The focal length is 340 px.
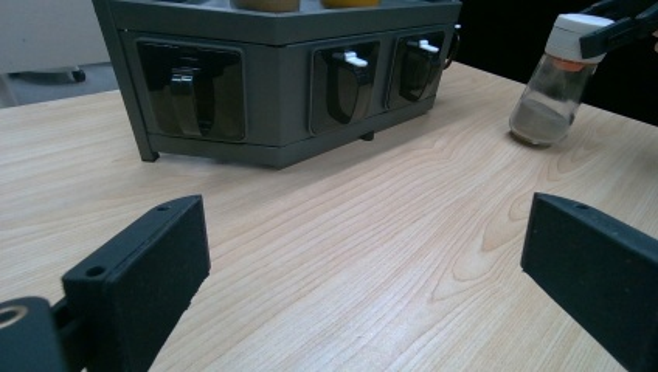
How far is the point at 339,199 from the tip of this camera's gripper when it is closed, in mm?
192

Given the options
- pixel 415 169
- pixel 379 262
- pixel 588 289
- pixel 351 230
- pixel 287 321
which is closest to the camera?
pixel 588 289

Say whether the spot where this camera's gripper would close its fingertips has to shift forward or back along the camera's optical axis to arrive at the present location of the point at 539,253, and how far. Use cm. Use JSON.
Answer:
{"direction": "back", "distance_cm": 1.9}

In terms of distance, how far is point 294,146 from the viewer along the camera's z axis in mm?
332

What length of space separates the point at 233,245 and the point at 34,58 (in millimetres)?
1505

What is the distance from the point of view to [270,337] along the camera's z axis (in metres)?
0.194

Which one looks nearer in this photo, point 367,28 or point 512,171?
point 367,28

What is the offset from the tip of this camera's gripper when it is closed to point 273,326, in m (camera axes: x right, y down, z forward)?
(-0.043, 0.077, 0.087)

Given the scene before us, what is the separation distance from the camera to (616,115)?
1.783 feet

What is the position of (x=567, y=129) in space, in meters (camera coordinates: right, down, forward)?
(0.296, -0.069, 0.412)

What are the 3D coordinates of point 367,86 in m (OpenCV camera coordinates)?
(0.037, -0.093, 0.314)

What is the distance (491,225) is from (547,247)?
0.219 m

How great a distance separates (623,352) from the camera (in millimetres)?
72

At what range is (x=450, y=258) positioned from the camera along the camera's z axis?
0.256 meters

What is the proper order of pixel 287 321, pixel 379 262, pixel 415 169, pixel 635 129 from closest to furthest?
pixel 287 321 → pixel 379 262 → pixel 415 169 → pixel 635 129

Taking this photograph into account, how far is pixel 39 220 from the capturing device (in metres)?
0.252

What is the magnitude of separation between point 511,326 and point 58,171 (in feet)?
1.274

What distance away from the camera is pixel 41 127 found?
0.368 m

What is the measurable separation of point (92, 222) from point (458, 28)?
1.518 feet

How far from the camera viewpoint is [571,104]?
394 millimetres

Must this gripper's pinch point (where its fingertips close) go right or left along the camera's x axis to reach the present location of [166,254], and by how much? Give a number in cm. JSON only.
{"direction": "left", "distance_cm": 4.5}

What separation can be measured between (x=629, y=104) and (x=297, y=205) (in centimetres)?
77.9

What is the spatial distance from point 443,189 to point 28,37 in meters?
1.556

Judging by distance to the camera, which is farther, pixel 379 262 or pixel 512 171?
pixel 512 171

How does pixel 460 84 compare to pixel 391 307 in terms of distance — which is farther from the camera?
pixel 460 84

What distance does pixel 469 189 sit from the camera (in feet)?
1.096

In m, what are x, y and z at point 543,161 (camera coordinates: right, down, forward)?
(0.256, -0.028, 0.395)
